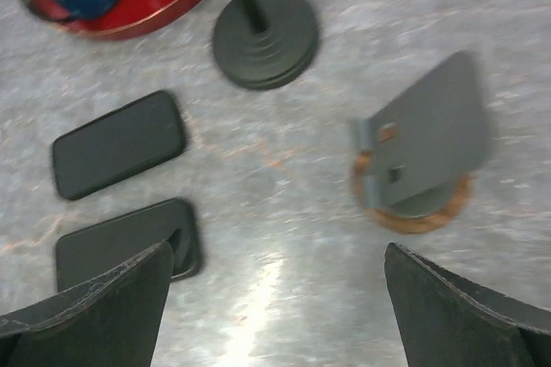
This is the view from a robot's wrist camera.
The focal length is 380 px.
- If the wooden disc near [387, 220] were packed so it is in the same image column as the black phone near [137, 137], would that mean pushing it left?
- Yes
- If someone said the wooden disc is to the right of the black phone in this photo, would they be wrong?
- No
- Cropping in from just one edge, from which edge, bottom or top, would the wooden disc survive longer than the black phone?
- Top
